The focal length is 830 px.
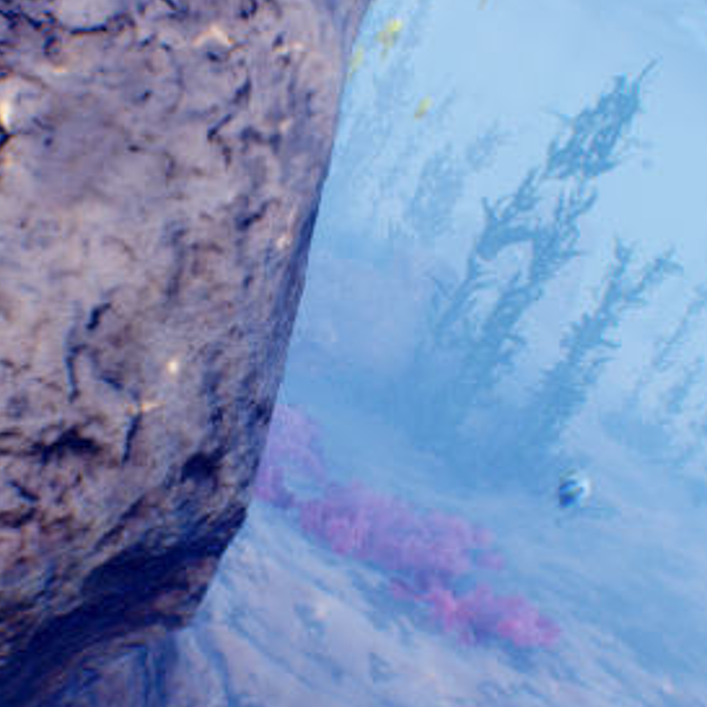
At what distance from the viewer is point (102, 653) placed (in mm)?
4323

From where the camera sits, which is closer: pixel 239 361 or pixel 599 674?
pixel 239 361

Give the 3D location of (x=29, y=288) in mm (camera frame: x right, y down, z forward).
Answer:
(-1328, -264, 3303)

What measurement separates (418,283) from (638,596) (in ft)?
33.2

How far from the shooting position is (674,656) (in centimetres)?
1335

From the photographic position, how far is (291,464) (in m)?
14.9

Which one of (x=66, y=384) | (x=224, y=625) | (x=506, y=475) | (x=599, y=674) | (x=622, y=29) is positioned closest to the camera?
(x=66, y=384)

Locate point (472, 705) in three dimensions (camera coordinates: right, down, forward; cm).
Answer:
(125, 379, 906)

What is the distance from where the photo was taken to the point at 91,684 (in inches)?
205

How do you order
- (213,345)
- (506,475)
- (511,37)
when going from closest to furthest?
(213,345)
(506,475)
(511,37)

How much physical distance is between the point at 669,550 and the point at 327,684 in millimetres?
12091

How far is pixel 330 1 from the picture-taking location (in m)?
4.04

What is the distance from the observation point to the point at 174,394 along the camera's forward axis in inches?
142

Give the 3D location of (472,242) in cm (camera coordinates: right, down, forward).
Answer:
(495, -476, 3561)

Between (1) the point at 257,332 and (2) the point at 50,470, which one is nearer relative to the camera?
(2) the point at 50,470

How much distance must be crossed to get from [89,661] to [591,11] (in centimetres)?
4226

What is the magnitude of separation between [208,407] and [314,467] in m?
11.2

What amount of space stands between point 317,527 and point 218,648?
154 inches

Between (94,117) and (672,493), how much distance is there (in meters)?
20.9

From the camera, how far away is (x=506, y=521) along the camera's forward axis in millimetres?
16311

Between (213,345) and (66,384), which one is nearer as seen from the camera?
(66,384)

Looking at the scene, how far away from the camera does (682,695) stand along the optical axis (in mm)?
12157

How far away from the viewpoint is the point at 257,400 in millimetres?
3995
